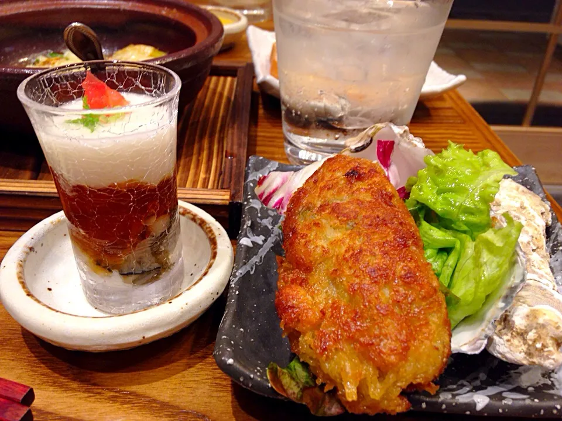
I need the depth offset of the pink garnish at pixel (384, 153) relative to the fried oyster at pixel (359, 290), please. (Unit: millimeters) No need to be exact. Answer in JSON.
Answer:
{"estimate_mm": 78}
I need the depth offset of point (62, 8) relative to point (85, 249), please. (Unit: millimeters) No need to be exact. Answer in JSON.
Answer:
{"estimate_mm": 128}
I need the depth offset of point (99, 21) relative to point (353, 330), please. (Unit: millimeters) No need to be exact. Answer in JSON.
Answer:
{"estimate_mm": 170}
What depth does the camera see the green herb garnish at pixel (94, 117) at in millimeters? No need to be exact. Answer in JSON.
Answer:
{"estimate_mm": 207}
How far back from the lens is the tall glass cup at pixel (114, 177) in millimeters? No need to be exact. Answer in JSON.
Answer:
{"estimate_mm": 216}
